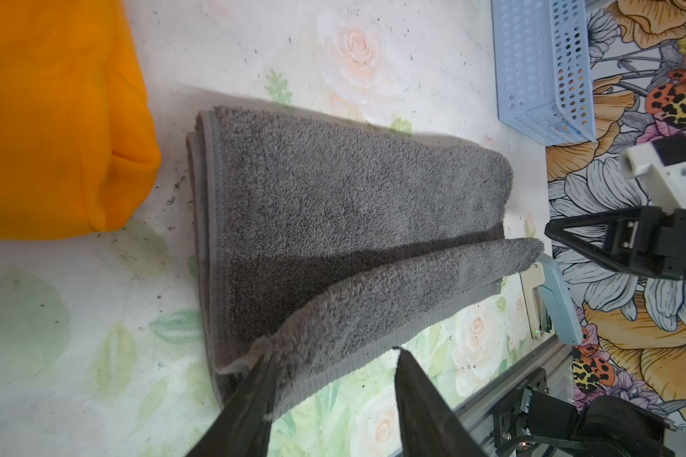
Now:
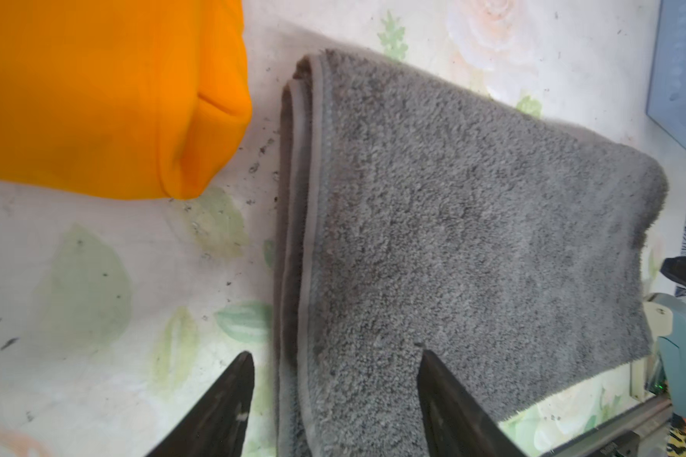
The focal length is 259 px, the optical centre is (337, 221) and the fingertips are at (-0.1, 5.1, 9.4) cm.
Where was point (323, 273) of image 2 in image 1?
[227, 266]
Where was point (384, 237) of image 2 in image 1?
[282, 237]
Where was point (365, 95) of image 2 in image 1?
[246, 136]
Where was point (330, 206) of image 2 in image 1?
[226, 217]
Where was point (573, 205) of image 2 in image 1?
[436, 194]
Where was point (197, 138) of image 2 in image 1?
[116, 185]
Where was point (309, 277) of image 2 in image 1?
[216, 271]
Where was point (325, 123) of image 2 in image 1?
[216, 159]
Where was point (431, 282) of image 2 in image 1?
[327, 266]
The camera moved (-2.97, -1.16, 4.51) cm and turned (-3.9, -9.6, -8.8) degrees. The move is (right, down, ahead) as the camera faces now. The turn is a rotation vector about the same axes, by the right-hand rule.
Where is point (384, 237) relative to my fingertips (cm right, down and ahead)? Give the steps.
In image 1: (282, 237)
Lens distortion: small
Corrected for the turn = (282, 237) rotated by (3.9, 9.6, 8.8) degrees = (326, 214)
Parallax in x = 326 − 384 = -58 px
Pixels from centre = 326 − 337 = -11 px
Depth = (focal length × move right − pixels from centre × move ahead) / parallax = (259 × (-2.97) − (-11) × 4.51) / (-58) = (-769.23 − (-49.61)) / (-58) = -719.62 / (-58) = 12.4 cm
Right of the camera = (x − centre x) × depth / focal length = (384 − 337) × 12.4 / 259 = 2.3 cm
Down from the camera = (y − centre y) × depth / focal length = (237 − 221) × 12.4 / 259 = 0.8 cm
From the fingertips = (right, down, depth) − fingertips = (2.3, 0.8, 12.4) − (-0.1, 5.1, 9.4) = (2.4, -4.3, 3.0) cm
Between the fingers? no
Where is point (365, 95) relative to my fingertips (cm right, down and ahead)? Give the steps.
In image 1: (246, 136)
Lens distortion: small
Corrected for the turn = (246, 136) rotated by (3.9, 9.6, 8.8) degrees = (306, 110)
Parallax in x = 306 − 365 = -59 px
Pixels from centre = 306 − 337 = -31 px
Depth = (focal length × move right − pixels from centre × move ahead) / parallax = (259 × (-2.97) − (-31) × 4.51) / (-59) = (-769.23 − (-139.81)) / (-59) = -629.42 / (-59) = 10.7 cm
Right of the camera ≈ 1.2 cm
Down from the camera ≈ -4.9 cm
From the fingertips = (right, down, depth) − fingertips = (1.2, -4.9, 10.7) − (-0.1, 5.1, 9.4) = (1.3, -10.0, 1.3) cm
Between the fingers? no
